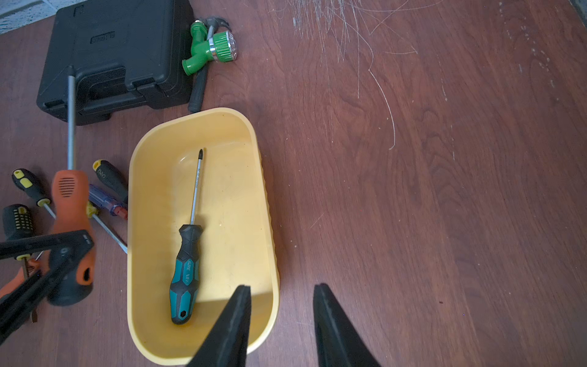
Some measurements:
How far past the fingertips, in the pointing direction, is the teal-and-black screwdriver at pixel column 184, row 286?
105 millimetres
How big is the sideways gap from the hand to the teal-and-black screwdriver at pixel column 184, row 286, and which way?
left by 122 millimetres
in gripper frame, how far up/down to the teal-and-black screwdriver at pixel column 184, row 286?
down by 129 millimetres
